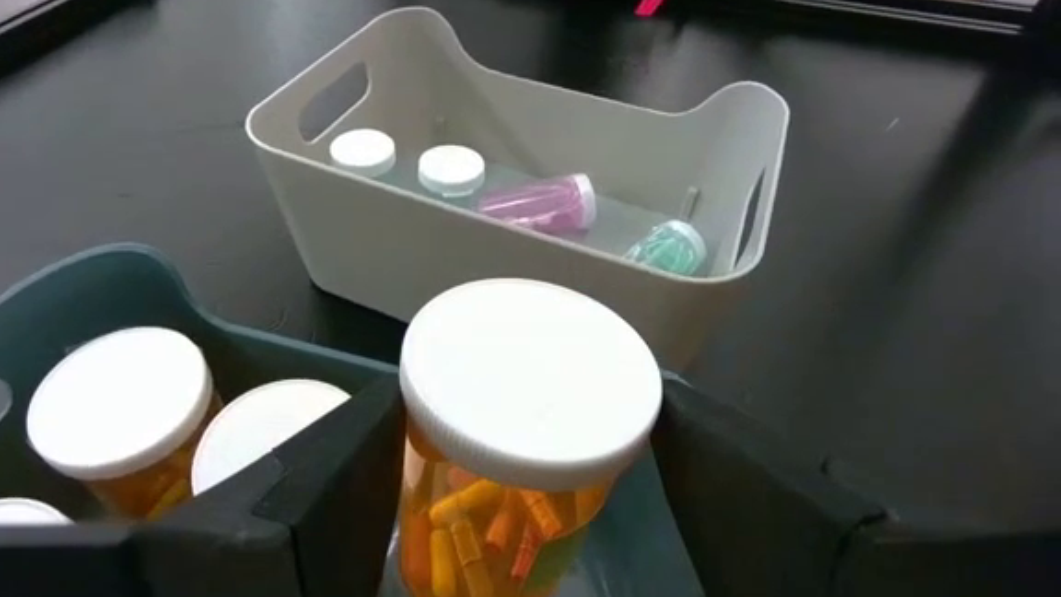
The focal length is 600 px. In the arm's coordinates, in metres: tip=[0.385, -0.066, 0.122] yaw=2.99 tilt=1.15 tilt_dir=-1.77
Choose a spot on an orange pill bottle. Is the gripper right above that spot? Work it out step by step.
Orange pill bottle: at (525, 444)
Spot straight below the gripper: (531, 402)
Gap right in the image ≈ -0.004 m
Gap up in the image ≈ -0.019 m
Image right, in the arm's axes = (cos(yaw), sin(yaw)) = (cos(2.99), sin(2.99)) = (-0.989, 0.151)
Image up, in the arm's axes = (-sin(yaw), cos(yaw)) = (-0.151, -0.989)
Move = gap right · image right + gap up · image up = -0.004 · (-0.989, 0.151) + (-0.019) · (-0.151, -0.989) = (0.007, 0.018) m
Target = tip + move = (0.385, -0.066) + (0.007, 0.018) = (0.392, -0.048) m
Distance to move = √(0.007² + 0.018²) = 0.019 m
Lined up (within 0.02 m)? 0.019 < 0.02, so yes
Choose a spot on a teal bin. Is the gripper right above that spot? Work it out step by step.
Teal bin: at (85, 321)
Spot straight below the gripper: (531, 402)
Gap right in the image ≈ -0.124 m
Gap up in the image ≈ 0.058 m
Image right, in the arm's axes = (cos(yaw), sin(yaw)) = (cos(2.99), sin(2.99)) = (-0.989, 0.151)
Image up, in the arm's axes = (-sin(yaw), cos(yaw)) = (-0.151, -0.989)
Move = gap right · image right + gap up · image up = -0.124 · (-0.989, 0.151) + 0.058 · (-0.151, -0.989) = (0.114, -0.076) m
Target = tip + move = (0.385, -0.066) + (0.114, -0.076) = (0.499, -0.142) m
Distance to move = √(0.114² + (-0.076)²) = 0.137 m
Lined up (within 0.02 m)? 0.137 ≥ 0.02, so no
